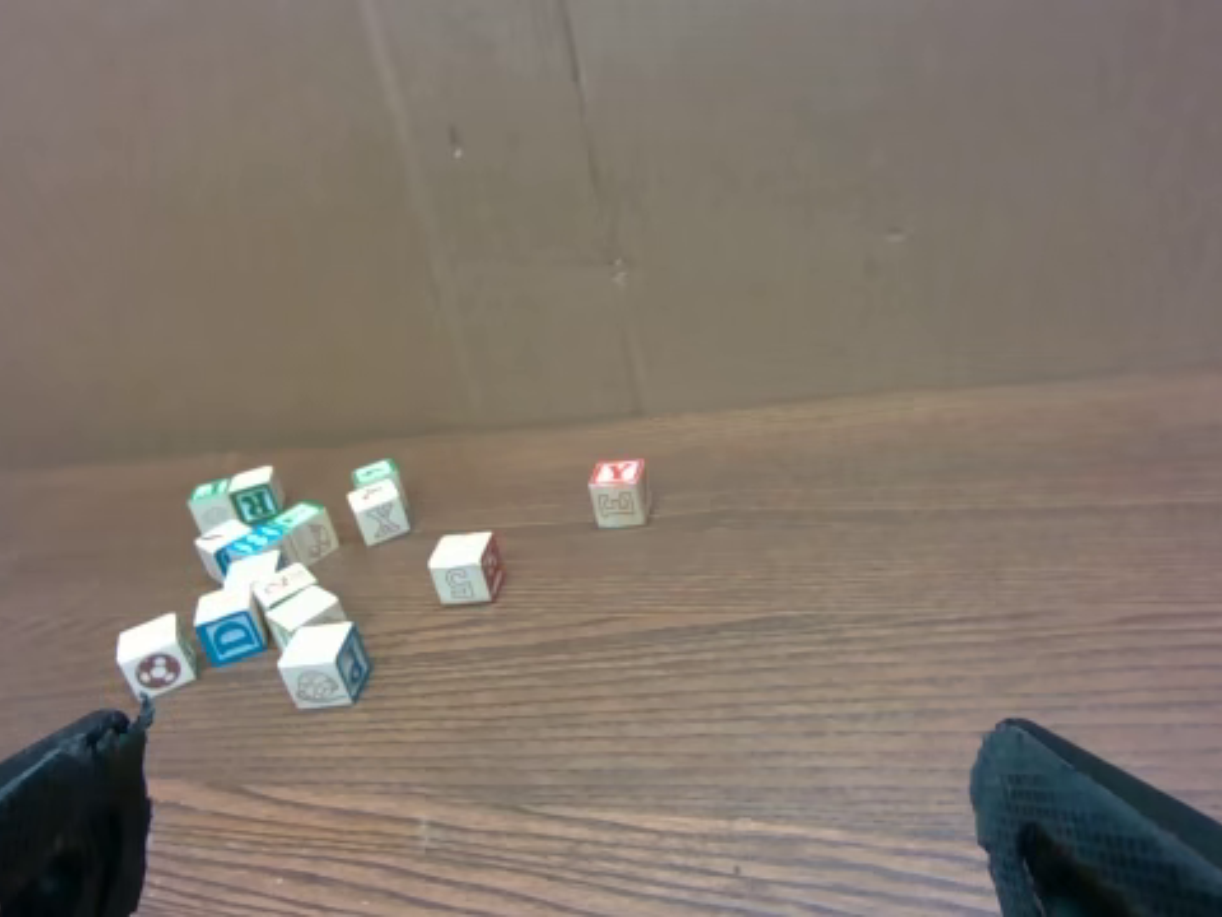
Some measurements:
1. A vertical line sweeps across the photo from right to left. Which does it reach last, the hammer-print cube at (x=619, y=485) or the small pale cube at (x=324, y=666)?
the small pale cube
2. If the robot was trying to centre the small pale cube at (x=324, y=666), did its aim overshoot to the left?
no
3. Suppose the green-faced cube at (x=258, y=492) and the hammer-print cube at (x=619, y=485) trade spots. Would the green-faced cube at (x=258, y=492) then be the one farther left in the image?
no
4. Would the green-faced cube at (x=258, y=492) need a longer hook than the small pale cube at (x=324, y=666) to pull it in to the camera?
yes
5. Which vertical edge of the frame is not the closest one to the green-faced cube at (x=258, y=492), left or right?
right
